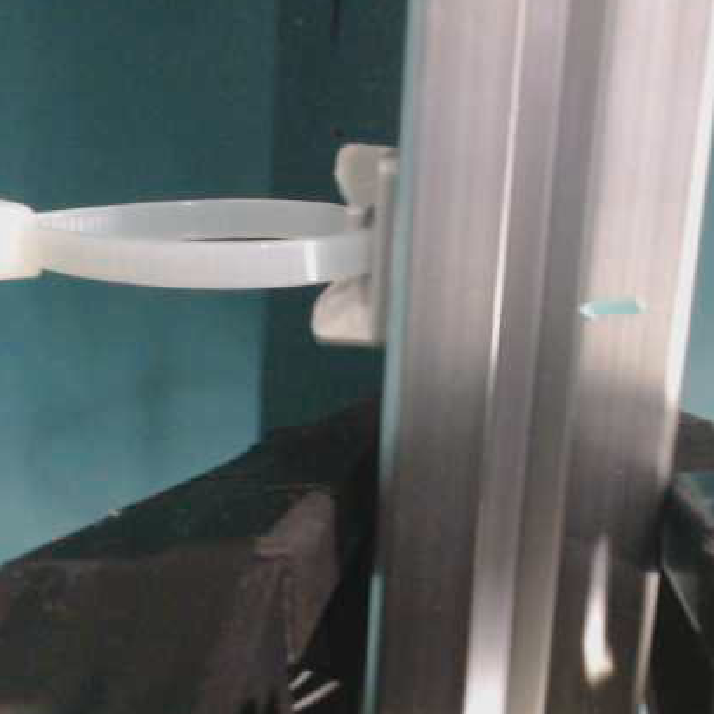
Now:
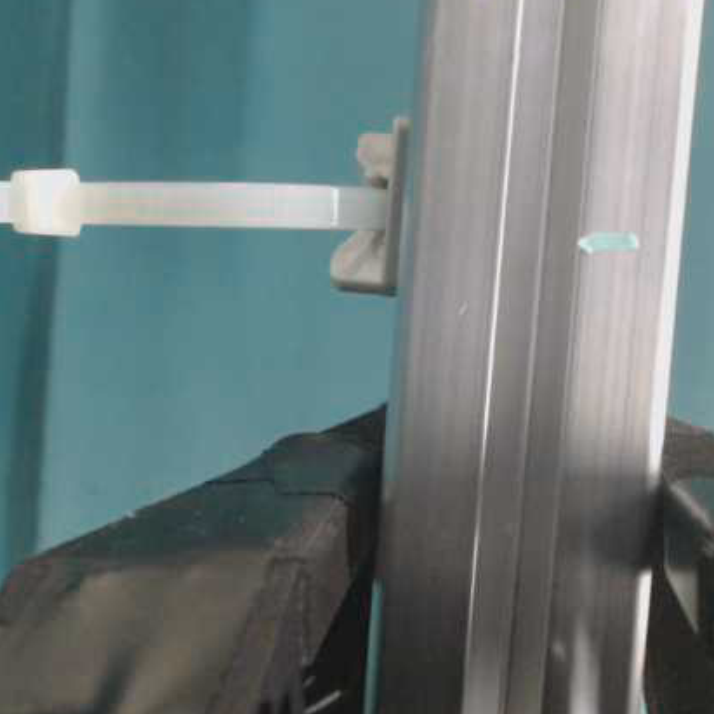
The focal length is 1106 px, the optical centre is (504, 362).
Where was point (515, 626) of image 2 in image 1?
moved
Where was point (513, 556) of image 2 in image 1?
moved
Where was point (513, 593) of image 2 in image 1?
moved
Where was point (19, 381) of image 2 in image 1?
out of view
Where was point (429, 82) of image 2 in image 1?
moved
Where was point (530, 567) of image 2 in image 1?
moved
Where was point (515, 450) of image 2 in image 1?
moved
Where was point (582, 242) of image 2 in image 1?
moved
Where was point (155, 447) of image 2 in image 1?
out of view
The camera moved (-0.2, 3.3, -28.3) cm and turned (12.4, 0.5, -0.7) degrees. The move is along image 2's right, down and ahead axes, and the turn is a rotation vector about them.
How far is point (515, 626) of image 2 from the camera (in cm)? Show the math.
Match in image 1: it moved, so can't triangulate
Estimated depth ≈ 11.4 cm
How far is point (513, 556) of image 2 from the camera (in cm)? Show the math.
Match in image 1: it moved, so can't triangulate
Estimated depth ≈ 11.4 cm
